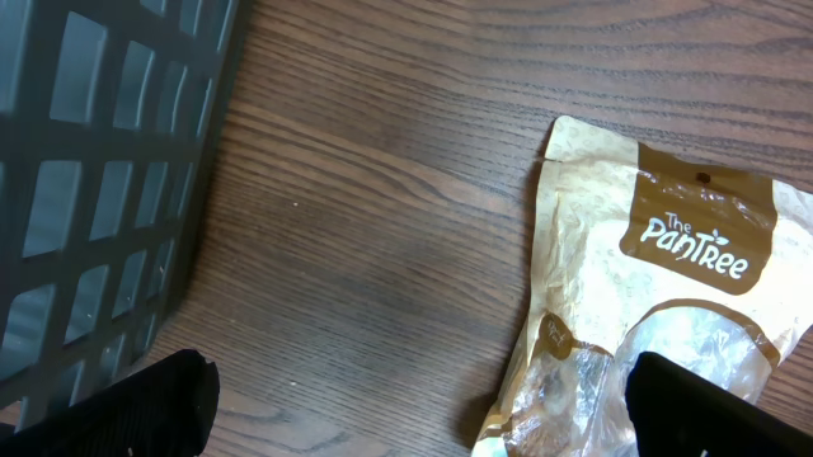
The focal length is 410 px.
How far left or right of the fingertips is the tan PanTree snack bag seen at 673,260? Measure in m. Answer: Estimate: 0.127m to the right.
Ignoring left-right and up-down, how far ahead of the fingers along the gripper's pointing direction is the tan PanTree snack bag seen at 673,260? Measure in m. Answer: About 0.098m.
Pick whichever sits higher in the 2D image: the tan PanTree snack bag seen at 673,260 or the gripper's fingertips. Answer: The tan PanTree snack bag seen at 673,260 is higher in the 2D image.
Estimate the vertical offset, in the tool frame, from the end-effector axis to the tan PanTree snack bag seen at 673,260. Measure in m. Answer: It's 0.027m down in the gripper's frame.
